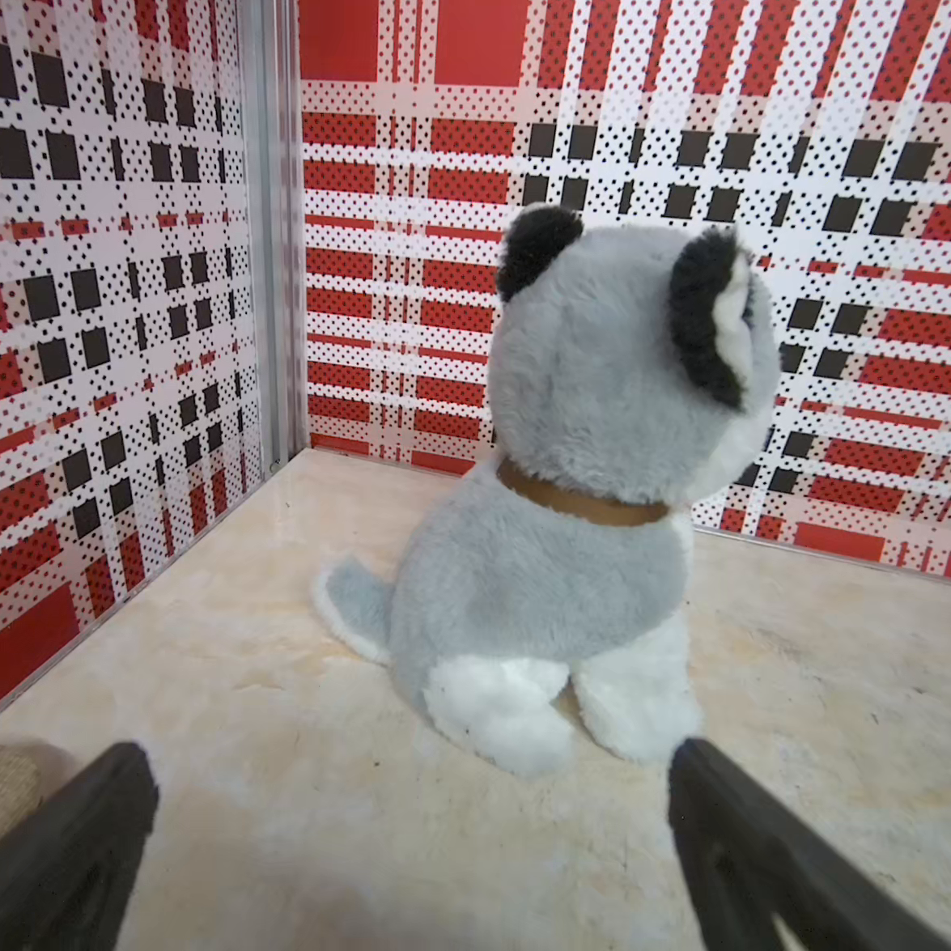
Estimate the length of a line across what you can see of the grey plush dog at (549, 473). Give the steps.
True size ≈ 21.9 cm
Endpoints: (485, 756), (605, 228)
Apparent size = √((605 - 485)² + (756 - 228)²) = 541 px
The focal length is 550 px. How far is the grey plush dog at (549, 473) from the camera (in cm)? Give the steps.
Depth = focal length · true size / apparent size = 550 · 21.9 / 541 = 22.3 cm
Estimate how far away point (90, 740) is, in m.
0.257
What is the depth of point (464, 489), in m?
0.267
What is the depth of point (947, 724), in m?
0.300
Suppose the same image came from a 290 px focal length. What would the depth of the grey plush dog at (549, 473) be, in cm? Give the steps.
Depth = focal length · true size / apparent size = 290 · 21.9 / 541 = 11.7 cm
